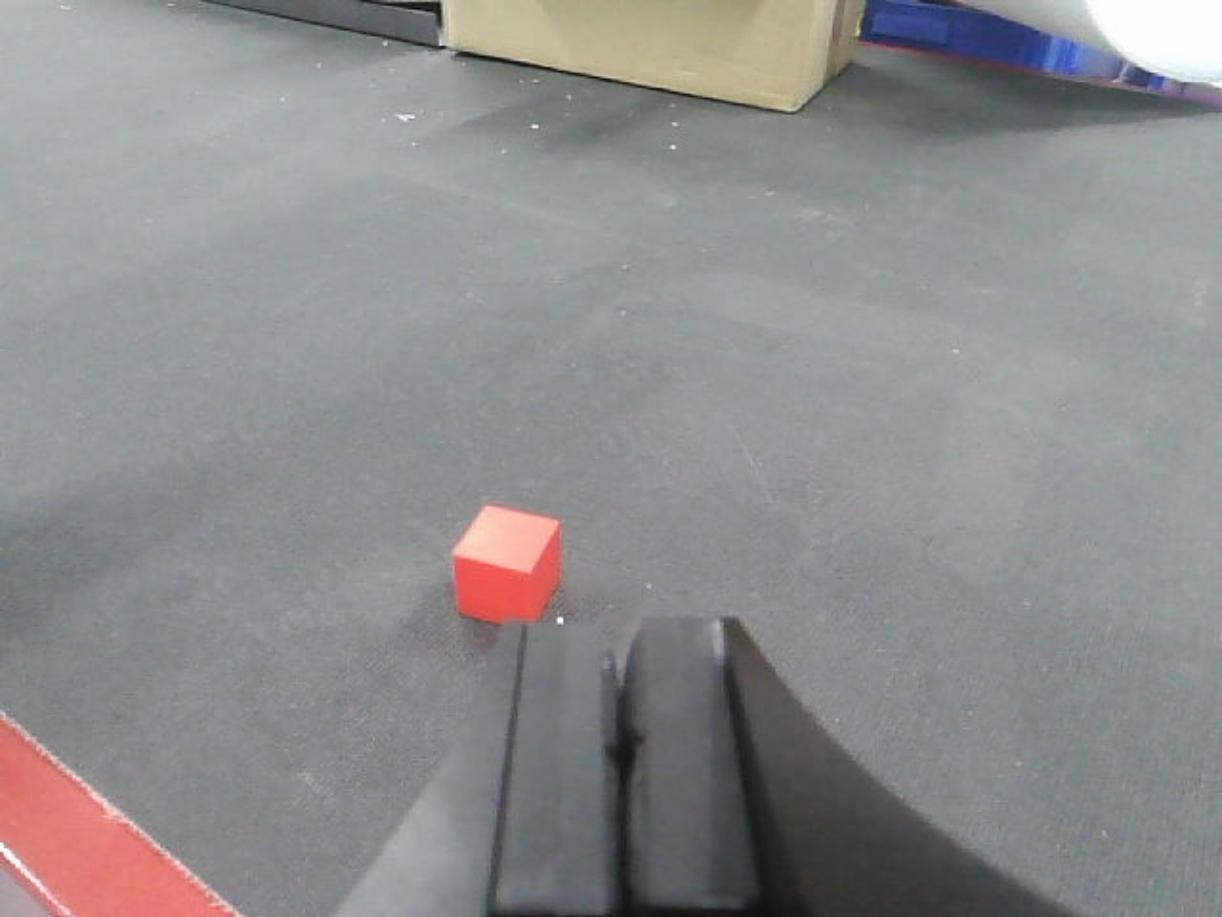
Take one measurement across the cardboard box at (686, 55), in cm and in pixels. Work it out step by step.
True size ≈ 44.1 cm
Opposite edges: (480, 55), (850, 55)
Apparent size = 850 − 480 = 370 px
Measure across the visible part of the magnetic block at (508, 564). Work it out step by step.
True size ≈ 4.7 cm
Opposite edges: (455, 564), (560, 564)
Apparent size = 560 − 455 = 105 px
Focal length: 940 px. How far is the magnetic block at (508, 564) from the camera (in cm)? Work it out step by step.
Distance = focal length × true size / apparent size = 940 × 4.7 / 105 = 42.1 cm
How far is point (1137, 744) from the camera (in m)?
0.365
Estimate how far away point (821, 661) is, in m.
0.394
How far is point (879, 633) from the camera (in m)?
0.408
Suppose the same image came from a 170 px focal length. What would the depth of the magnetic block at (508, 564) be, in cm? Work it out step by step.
Distance = focal length × true size / apparent size = 170 × 4.7 / 105 = 7.6 cm
